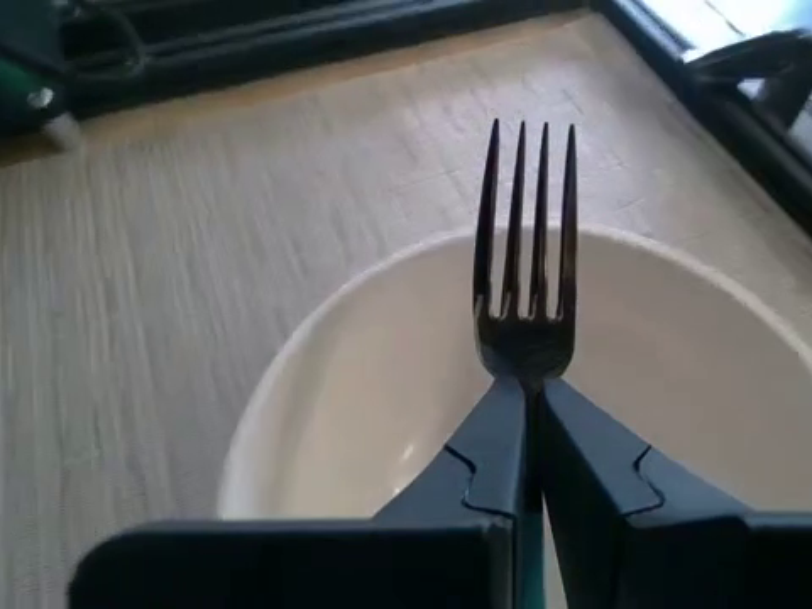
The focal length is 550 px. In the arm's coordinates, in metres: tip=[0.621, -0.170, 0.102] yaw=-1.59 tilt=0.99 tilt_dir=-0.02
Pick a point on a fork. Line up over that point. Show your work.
Fork: pixel (525, 337)
Where the gripper would land: (510, 526)
Error right in the picture ≈ -0.002 m
Error up in the picture ≈ 0.012 m
Picture right, in the arm's axes = (cos(yaw), sin(yaw)) = (cos(-1.59), sin(-1.59)) = (-0.019, -1.000)
Picture up, in the arm's axes = (-sin(yaw), cos(yaw)) = (1.000, -0.019)
Move = error right × picture right + error up × picture up = -0.002 × (-0.019, -1.000) + 0.012 × (1.000, -0.019) = (0.012, 0.002) m
New position = tip + move = (0.621, -0.170) + (0.012, 0.002) = (0.633, -0.168) m
Length of the move = √(0.012² + 0.002²) = 0.012 m
Already lined up (within 0.02 m)? 0.012 < 0.02, so yes
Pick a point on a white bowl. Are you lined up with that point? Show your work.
White bowl: pixel (697, 369)
Where the gripper would land: (510, 526)
Error right in the picture ≈ 0.054 m
Error up in the picture ≈ 0.033 m
Picture right, in the arm's axes = (cos(yaw), sin(yaw)) = (cos(-1.59), sin(-1.59)) = (-0.019, -1.000)
Picture up, in the arm's axes = (-sin(yaw), cos(yaw)) = (1.000, -0.019)
Move = error right × picture right + error up × picture up = 0.054 × (-0.019, -1.000) + 0.033 × (1.000, -0.019) = (0.032, -0.055) m
New position = tip + move = (0.621, -0.170) + (0.032, -0.055) = (0.653, -0.225) m
Length of the move = √(0.032² + (-0.055)²) = 0.064 m
Lined up (within 0.02 m)? 0.064 ≥ 0.02, so no
